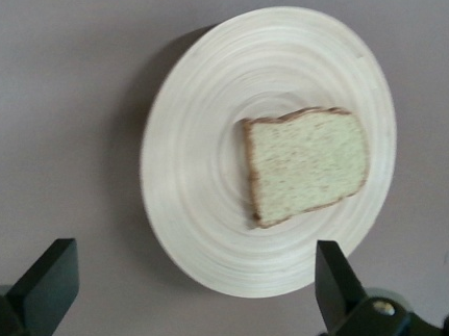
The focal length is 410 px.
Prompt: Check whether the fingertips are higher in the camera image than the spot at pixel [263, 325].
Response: Yes

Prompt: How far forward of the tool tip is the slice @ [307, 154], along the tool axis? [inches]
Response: 10.8 inches

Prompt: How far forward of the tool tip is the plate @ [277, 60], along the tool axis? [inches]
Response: 10.5 inches

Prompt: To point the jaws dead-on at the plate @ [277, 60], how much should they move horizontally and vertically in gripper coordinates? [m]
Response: Right: 0.068 metres; up: 0.092 metres

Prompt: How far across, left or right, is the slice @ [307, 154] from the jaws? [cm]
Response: Right: 10.3 centimetres

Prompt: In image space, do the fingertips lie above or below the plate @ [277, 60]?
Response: Below

